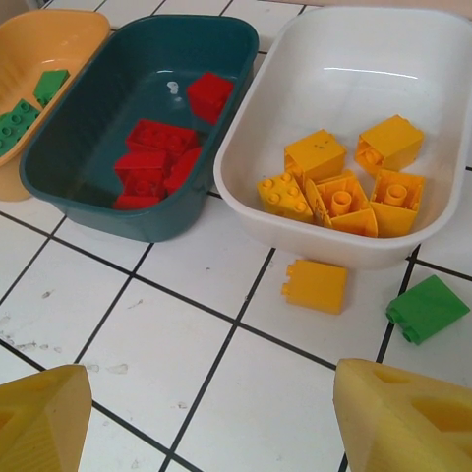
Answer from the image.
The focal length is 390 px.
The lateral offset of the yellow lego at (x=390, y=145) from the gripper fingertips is 147 millimeters right.
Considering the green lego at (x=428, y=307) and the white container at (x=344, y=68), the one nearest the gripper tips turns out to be the green lego.
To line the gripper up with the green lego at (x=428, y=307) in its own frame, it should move 149 millimeters right and 83 millimeters down.
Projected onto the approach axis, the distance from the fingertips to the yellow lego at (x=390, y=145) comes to 240 millimeters.
